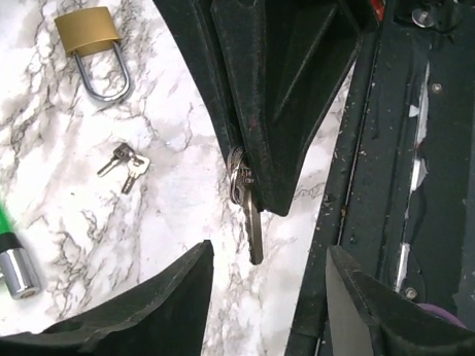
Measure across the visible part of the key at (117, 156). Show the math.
True span ≈ 3.7 cm
Endpoints: (99, 169), (131, 147)
Span in pixels = √((131 − 99)² + (169 − 147)²) = 39 px
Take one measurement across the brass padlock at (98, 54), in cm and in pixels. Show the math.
True span ≈ 4.7 cm
Endpoints: (76, 63), (120, 47)
Span in pixels = √((120 − 76)² + (63 − 47)²) = 47 px
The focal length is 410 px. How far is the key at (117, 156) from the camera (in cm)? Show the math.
Depth = focal length × true span ÷ span in pixels = 410 × 3.7 ÷ 39 = 38.9 cm
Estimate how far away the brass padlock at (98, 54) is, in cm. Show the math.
Depth = focal length × true span ÷ span in pixels = 410 × 4.7 ÷ 47 = 41.0 cm
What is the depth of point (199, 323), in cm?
12.3
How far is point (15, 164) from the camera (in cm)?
38.5
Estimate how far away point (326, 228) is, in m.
0.403
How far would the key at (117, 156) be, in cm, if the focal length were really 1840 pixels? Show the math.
Depth = focal length × true span ÷ span in pixels = 1840 × 3.7 ÷ 39 = 174.6 cm
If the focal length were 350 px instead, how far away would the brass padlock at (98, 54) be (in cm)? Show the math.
Depth = focal length × true span ÷ span in pixels = 350 × 4.7 ÷ 47 = 35.0 cm
